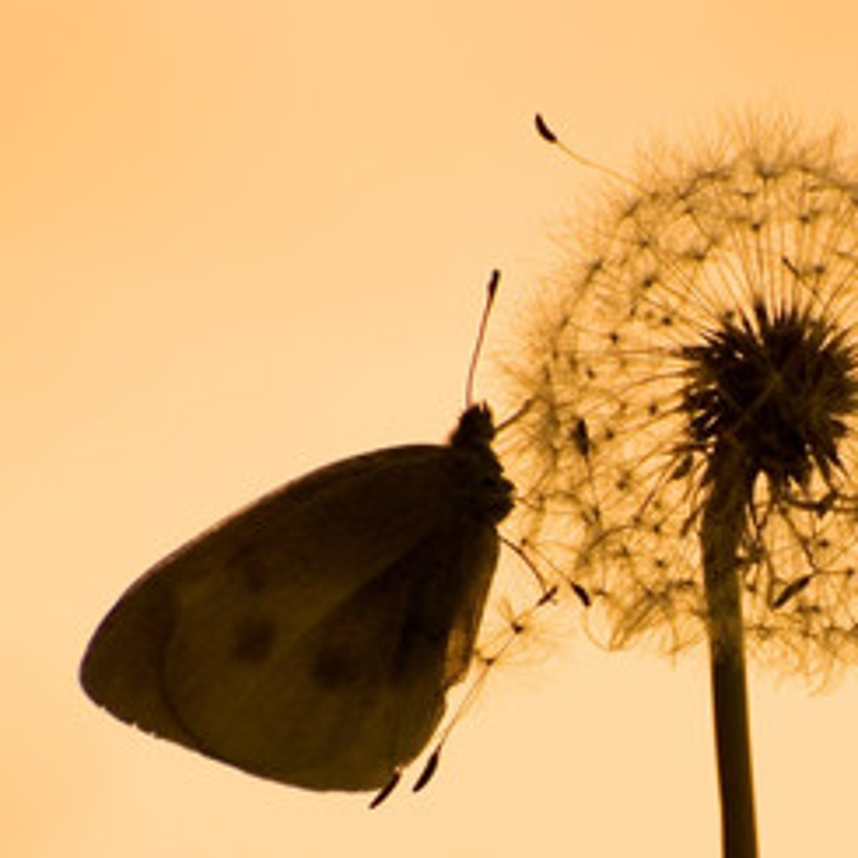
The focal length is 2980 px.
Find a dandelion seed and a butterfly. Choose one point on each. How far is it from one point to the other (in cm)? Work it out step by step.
Dandelion seed: pixel (772, 393), depth ≈ 21.3 cm
Butterfly: pixel (320, 614), depth ≈ 24.6 cm
Offset across the image ≈ 4.1 cm
Depth offset = 24.6 − 21.3 = 3.3 cm
Straight-line distance = √(offset across the image² + depth offset²) = √(4.1² + 3.3²) = 5.3 cm
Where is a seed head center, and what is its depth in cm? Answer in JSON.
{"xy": [772, 397], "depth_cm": 21.3}
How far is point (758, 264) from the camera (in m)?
0.226
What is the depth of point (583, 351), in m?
0.221
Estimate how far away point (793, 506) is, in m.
0.214
